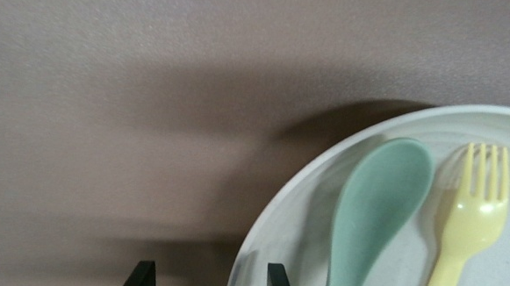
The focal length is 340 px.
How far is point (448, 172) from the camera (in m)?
0.164
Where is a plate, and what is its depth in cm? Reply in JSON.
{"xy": [290, 232], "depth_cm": 16.8}
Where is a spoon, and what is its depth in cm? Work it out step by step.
Location: (385, 189)
Opposite edges: (327, 279), (417, 140)
Size in the image = sqrt((417 - 327)^2 + (279 - 140)^2) = 166 px
True size ≈ 7.5 cm
Depth = focal length * true size / size in the image = 340 * 7.5 / 166 = 15.4 cm
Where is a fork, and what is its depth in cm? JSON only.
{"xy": [477, 213], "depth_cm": 15.9}
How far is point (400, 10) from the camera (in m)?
0.149
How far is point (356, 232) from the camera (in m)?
0.156
